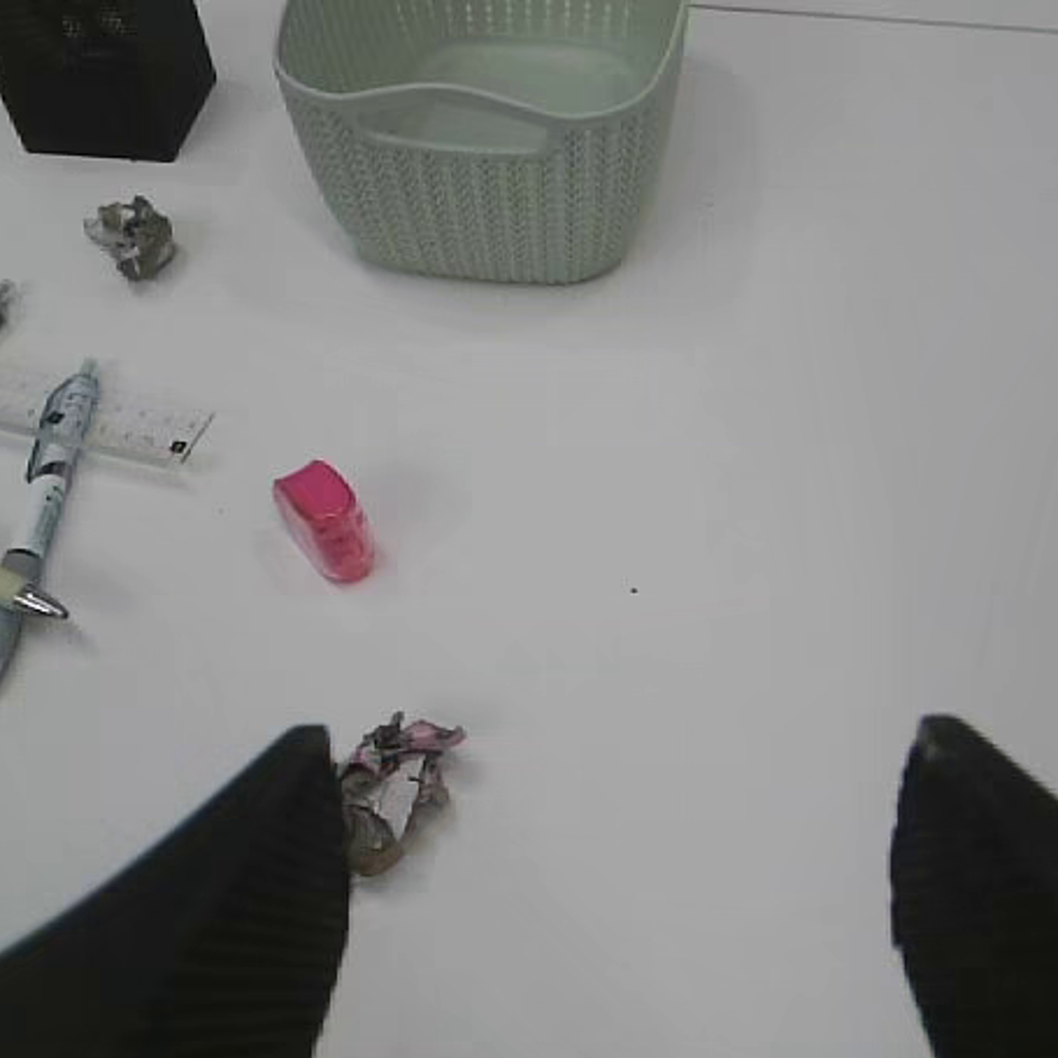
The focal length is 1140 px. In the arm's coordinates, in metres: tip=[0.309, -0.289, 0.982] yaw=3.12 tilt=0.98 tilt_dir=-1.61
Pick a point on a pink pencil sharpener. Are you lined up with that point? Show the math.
Pink pencil sharpener: pixel (322, 519)
Where the gripper would land, going straight down: (575, 1047)
Offset right in the image ≈ -0.084 m
Offset up in the image ≈ 0.154 m
Image right, in the arm's axes = (cos(yaw), sin(yaw)) = (cos(3.12), sin(3.12)) = (-1.000, 0.022)
Image up, in the arm's axes = (-sin(yaw), cos(yaw)) = (-0.022, -1.000)
Move = offset right * image right + offset up * image up = -0.084 * (-1.000, 0.022) + 0.154 * (-0.022, -1.000) = (0.081, -0.156) m
New position = tip + move = (0.309, -0.289) + (0.081, -0.156) = (0.390, -0.445) m
Distance to move = sqrt(0.081^2 + (-0.156)^2) = 0.176 m
Lined up (within 0.02 m)? 0.176 >= 0.02, so no
